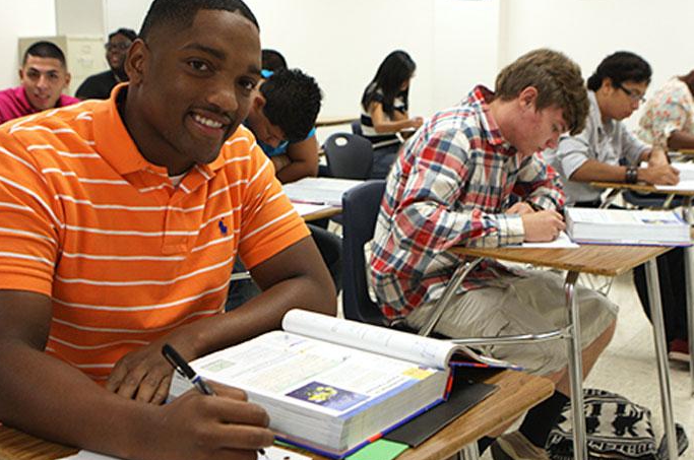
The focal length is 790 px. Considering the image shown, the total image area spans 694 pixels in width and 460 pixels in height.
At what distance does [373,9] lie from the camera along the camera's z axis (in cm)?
828

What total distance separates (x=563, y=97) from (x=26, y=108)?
2.65 m

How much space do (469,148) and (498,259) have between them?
340 mm

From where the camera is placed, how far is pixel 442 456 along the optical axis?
36.3 inches

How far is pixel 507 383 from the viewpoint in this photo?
43.8 inches

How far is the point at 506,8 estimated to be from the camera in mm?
7883

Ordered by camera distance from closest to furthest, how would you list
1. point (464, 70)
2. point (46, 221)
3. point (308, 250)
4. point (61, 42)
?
point (46, 221)
point (308, 250)
point (61, 42)
point (464, 70)

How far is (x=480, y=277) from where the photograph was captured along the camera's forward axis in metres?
2.35

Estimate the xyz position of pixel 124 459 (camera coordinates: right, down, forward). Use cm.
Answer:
(-25, 26, 91)

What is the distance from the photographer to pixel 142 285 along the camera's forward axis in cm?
123

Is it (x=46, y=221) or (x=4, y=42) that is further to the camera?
(x=4, y=42)

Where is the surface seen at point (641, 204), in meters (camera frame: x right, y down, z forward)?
(1.74, -0.15, 4.68)

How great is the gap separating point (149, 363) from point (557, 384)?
1.59m

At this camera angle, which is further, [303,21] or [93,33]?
[303,21]

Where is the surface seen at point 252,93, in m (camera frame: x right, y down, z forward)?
(-0.16, -0.23, 1.32)

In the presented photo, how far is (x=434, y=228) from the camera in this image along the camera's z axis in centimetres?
215

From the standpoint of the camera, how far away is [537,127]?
7.51 feet

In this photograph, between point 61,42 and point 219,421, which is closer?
point 219,421

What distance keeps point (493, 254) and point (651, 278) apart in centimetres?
70

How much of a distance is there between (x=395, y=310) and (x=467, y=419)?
4.33ft

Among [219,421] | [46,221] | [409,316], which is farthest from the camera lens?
[409,316]

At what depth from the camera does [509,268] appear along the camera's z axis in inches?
96.9

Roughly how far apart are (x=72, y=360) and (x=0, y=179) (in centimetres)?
32
